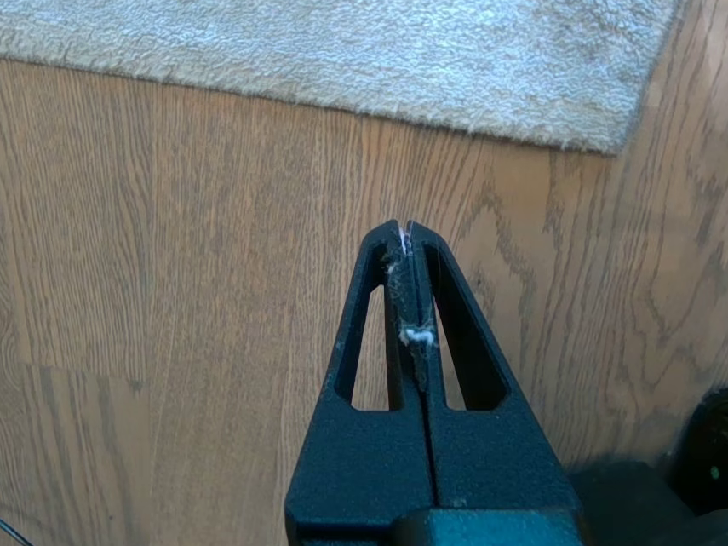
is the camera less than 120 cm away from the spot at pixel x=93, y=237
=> yes
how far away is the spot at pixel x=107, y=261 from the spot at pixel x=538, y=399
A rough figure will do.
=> About 41 cm.
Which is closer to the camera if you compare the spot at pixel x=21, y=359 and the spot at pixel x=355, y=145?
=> The spot at pixel x=355, y=145, it seems.
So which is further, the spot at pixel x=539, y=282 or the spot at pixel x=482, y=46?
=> The spot at pixel x=539, y=282, by depth.
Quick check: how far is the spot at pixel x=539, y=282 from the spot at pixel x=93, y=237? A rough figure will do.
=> That's roughly 38 cm.
